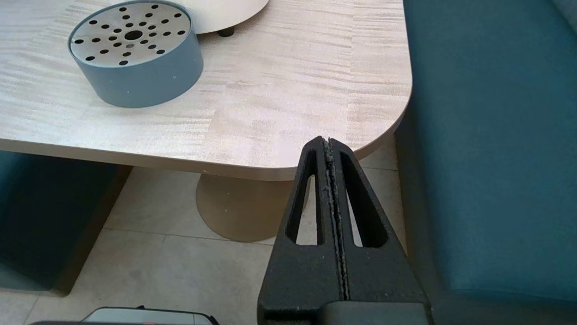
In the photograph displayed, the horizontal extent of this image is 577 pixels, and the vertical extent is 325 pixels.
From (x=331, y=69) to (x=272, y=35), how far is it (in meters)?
0.100

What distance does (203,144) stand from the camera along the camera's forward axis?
29.5 cm

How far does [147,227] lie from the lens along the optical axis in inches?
42.15

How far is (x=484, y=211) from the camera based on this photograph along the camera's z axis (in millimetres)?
556

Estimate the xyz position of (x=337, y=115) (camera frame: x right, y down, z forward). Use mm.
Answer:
(48, -46, 311)

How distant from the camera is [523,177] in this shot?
0.590m

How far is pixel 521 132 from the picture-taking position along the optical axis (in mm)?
651

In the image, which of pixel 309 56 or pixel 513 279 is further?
pixel 513 279

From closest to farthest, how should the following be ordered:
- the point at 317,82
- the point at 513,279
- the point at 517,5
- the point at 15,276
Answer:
the point at 317,82
the point at 513,279
the point at 15,276
the point at 517,5

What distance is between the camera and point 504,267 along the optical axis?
19.79 inches

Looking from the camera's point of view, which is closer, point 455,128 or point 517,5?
point 455,128

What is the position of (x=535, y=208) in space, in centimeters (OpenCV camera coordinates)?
(44.5, 8.4, 55.3)

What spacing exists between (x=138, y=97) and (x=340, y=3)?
0.973 ft

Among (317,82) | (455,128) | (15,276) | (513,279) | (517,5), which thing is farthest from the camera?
(517,5)

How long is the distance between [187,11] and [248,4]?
7.3cm

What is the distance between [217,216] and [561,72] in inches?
41.24

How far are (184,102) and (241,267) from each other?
29.64 inches

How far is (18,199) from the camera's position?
689 mm

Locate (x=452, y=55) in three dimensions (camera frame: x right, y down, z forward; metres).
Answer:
(0.426, -0.277, 0.808)

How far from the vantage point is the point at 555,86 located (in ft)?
2.393

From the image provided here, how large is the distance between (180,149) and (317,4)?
0.289 meters

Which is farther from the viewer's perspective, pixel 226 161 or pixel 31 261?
pixel 31 261

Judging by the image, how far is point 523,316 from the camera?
0.559 metres
